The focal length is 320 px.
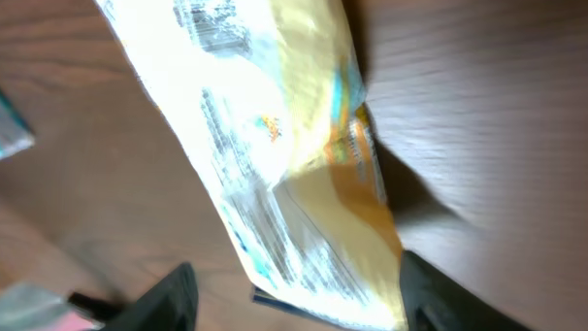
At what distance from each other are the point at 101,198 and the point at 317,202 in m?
0.271

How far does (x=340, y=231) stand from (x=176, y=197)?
0.166 metres

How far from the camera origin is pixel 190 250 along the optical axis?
295 mm

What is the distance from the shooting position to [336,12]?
0.111m

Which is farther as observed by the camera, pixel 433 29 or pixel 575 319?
pixel 575 319

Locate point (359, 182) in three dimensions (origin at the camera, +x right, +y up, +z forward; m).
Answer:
(0.028, -0.007, 0.133)

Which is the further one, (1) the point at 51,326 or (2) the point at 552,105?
(1) the point at 51,326

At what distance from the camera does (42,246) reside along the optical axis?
515mm

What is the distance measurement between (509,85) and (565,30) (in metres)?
0.021

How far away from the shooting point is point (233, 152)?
12.8 centimetres

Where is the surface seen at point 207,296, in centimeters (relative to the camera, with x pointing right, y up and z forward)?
(-9.6, -14.5, 34.4)

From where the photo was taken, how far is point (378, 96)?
135 mm

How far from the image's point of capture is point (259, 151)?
0.407 feet

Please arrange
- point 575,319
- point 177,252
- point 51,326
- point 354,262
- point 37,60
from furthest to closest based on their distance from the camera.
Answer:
point 51,326 → point 177,252 → point 37,60 → point 575,319 → point 354,262

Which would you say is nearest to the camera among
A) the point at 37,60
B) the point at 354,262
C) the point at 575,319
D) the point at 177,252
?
the point at 354,262

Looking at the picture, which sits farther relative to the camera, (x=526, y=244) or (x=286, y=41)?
(x=526, y=244)

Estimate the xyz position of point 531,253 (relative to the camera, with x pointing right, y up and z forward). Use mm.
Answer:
(113, -42, 150)

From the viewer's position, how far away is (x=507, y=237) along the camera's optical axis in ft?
0.491

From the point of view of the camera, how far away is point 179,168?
0.737 ft

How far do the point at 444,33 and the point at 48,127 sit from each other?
0.313 meters

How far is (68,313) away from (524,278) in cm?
119.6

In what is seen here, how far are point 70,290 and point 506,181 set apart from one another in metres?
0.786

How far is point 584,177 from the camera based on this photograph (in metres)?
0.121
